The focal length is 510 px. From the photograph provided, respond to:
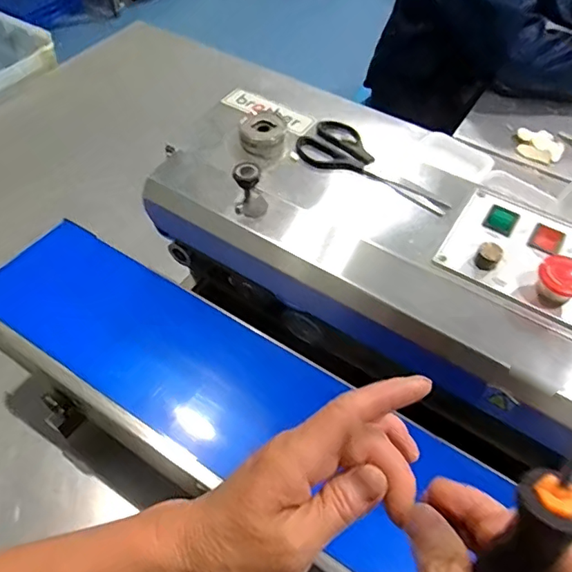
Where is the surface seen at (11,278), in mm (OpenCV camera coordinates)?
(-298, -8, 551)

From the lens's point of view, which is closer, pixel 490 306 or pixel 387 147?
pixel 490 306

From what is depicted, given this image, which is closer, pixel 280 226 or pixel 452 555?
pixel 452 555

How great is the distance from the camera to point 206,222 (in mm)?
487

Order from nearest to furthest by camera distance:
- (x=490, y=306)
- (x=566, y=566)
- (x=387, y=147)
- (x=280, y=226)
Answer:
(x=566, y=566)
(x=490, y=306)
(x=280, y=226)
(x=387, y=147)

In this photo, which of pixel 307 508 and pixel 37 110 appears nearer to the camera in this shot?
pixel 307 508

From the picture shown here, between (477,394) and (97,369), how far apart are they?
1.302 ft

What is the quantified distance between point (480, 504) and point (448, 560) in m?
0.037

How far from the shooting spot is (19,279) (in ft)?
1.811

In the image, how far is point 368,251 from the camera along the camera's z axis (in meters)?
0.459

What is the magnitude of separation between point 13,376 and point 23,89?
640 mm

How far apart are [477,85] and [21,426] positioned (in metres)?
1.088

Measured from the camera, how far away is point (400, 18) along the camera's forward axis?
1191 mm

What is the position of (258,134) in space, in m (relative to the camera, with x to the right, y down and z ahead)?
(-0.028, -0.155, 0.520)

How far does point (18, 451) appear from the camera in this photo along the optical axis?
23.22 inches

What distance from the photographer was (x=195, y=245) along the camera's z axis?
0.510m

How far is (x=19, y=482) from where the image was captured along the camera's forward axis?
56.6 centimetres

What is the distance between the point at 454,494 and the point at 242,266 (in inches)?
11.86

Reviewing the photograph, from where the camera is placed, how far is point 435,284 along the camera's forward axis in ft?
1.434

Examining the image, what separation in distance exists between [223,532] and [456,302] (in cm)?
27.7

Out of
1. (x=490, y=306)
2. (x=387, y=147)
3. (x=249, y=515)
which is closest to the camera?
(x=249, y=515)

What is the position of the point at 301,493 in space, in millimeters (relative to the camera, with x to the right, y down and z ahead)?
(7, 99, 242)

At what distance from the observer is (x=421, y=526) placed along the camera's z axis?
0.224 meters
